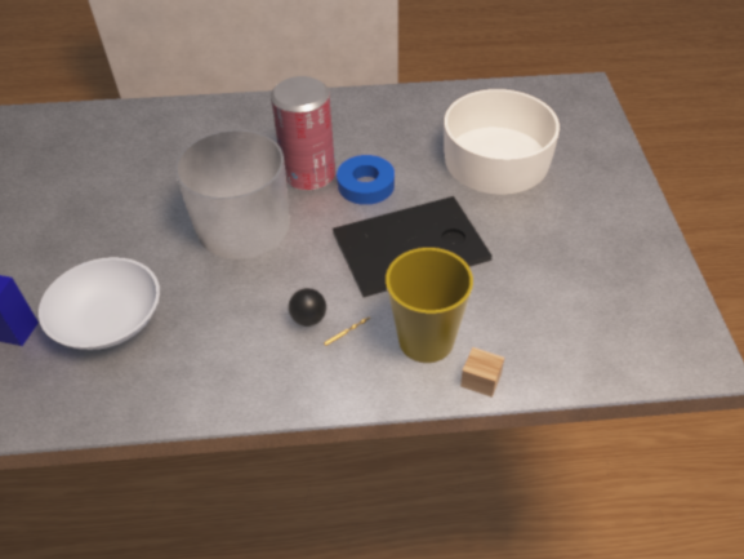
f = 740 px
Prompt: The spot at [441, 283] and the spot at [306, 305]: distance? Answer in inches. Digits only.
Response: 5.4

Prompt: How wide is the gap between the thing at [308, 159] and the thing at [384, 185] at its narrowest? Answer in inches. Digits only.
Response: 0.2

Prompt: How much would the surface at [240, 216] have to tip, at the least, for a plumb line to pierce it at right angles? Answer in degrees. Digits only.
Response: 88

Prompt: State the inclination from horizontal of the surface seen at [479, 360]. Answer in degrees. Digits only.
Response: 0

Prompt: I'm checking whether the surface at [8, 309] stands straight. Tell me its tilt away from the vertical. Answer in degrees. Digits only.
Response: 0

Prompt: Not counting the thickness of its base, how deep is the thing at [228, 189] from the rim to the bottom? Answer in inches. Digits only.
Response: 3.6

